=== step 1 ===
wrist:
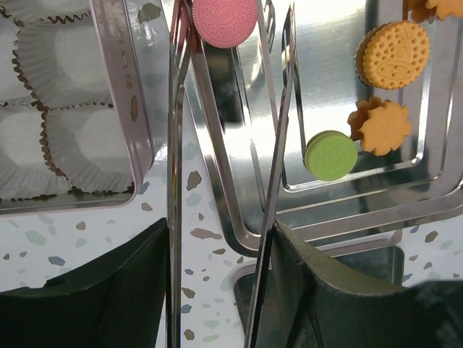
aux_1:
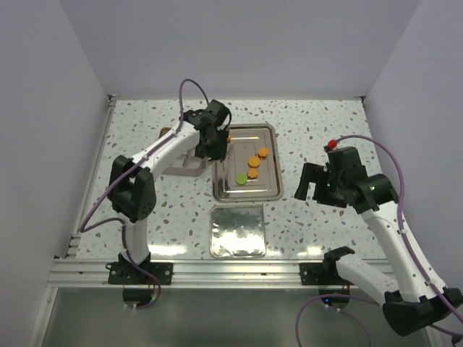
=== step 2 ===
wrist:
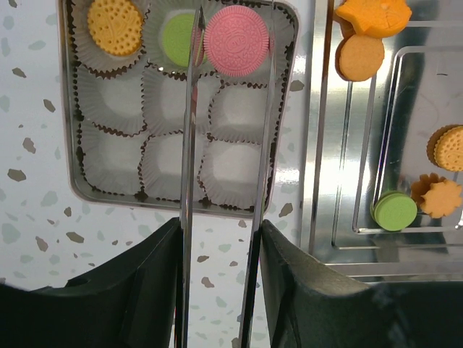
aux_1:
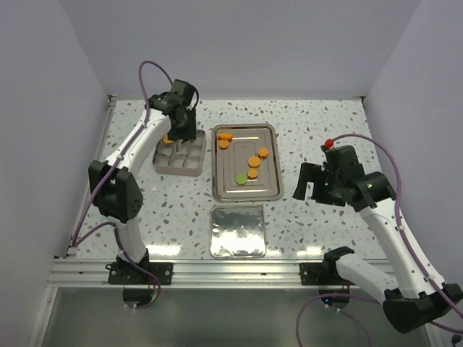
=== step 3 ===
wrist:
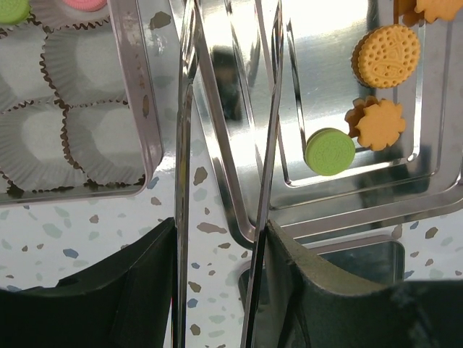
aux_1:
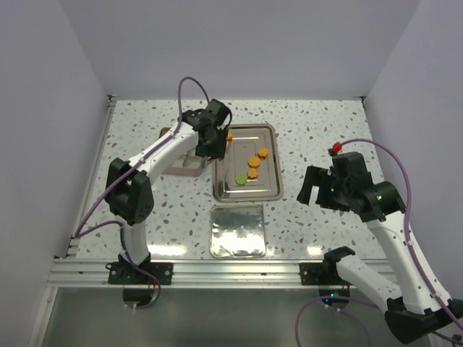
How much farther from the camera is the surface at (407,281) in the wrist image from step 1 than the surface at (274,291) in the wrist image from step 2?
239 millimetres

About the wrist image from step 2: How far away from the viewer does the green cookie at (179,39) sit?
249 millimetres

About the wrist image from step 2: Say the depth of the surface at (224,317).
372 millimetres

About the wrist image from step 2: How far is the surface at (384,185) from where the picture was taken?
312 millimetres

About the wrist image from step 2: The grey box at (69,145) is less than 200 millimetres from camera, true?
no

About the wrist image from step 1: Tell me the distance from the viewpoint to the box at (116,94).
168 millimetres

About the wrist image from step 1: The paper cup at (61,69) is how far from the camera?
202 millimetres

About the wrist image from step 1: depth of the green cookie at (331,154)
243 millimetres

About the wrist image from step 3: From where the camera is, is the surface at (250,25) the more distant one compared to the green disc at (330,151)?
no

